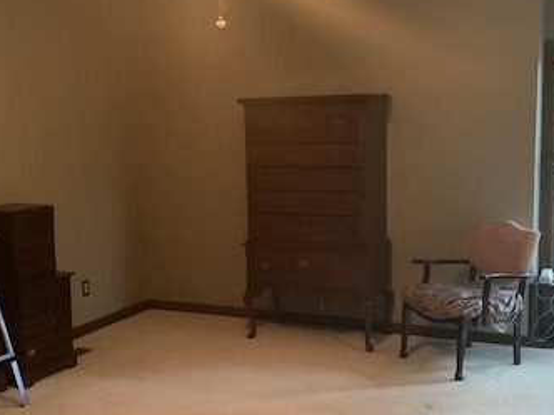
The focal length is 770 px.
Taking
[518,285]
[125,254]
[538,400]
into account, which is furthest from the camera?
[125,254]

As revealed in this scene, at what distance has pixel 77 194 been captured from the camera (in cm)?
488

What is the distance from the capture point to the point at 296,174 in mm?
4578

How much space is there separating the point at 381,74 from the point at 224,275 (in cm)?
175

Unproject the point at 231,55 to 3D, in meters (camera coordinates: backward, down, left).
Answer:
(-5.14, -1.01, 0.31)

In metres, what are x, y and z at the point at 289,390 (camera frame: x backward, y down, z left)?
(-3.85, 0.92, -0.06)

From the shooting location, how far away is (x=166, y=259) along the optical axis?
551 centimetres

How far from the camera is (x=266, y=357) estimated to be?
4388mm

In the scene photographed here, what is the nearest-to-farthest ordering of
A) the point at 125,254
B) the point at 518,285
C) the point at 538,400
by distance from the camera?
the point at 538,400 → the point at 518,285 → the point at 125,254

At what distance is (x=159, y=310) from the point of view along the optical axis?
5529 millimetres

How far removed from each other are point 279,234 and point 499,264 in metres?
1.29

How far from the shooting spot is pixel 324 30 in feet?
15.9

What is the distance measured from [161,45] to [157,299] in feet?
5.95

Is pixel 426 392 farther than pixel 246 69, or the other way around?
pixel 246 69

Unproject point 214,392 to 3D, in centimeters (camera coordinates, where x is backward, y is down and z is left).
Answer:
(-384, 93, 31)

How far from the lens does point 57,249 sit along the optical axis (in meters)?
4.73

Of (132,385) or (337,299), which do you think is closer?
(132,385)

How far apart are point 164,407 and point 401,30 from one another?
2.60 m

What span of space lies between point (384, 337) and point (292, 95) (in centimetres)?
164

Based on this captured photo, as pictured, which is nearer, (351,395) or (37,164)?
(351,395)

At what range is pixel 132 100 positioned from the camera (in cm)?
535

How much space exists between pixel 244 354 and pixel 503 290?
1504 mm

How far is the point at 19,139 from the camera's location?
4.42 m
